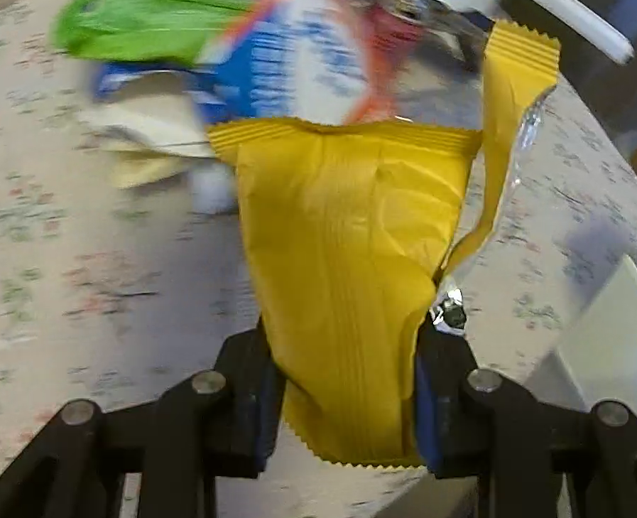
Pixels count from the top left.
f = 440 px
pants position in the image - Pants not found.
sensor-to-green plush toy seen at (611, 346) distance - Can't see any green plush toy.
